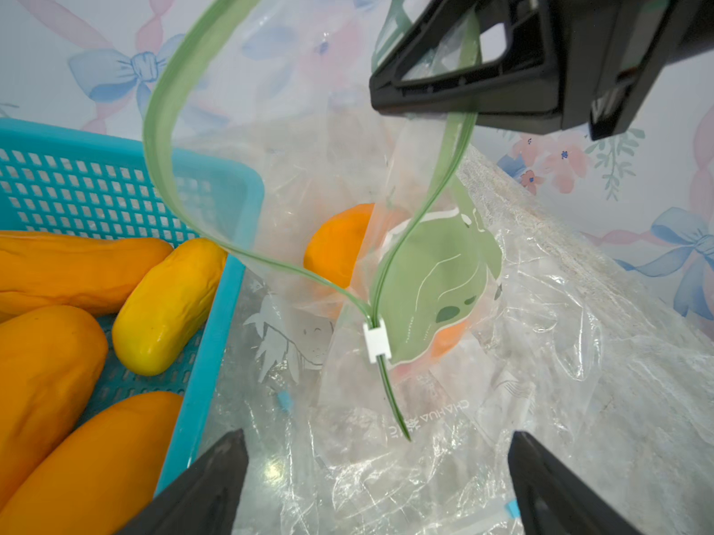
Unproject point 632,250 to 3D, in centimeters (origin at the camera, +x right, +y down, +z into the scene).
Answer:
(47.4, -2.7, 48.3)

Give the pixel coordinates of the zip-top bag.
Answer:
(281, 185)

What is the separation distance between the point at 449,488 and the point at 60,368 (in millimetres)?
297

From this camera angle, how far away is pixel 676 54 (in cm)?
7.8

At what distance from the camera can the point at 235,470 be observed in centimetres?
9.0

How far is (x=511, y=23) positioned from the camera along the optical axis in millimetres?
110

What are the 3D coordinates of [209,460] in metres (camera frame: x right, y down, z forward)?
(-0.038, 0.047, 0.080)

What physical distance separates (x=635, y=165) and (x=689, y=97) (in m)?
0.093

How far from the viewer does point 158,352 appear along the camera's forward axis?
0.240m

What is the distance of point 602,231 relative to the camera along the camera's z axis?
20.00 inches

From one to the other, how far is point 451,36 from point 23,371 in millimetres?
293

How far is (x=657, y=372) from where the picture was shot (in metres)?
0.353

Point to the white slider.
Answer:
(376, 342)

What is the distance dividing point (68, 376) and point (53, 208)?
0.164m

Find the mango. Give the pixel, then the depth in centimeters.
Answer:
[336, 245], 21.6 centimeters

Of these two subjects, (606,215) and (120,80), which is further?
(606,215)

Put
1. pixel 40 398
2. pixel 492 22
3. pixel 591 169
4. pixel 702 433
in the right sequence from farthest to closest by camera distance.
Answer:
1. pixel 591 169
2. pixel 702 433
3. pixel 40 398
4. pixel 492 22

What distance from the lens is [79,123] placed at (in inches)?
15.24

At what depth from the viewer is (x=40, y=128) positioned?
0.257 meters

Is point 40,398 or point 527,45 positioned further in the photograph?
point 40,398
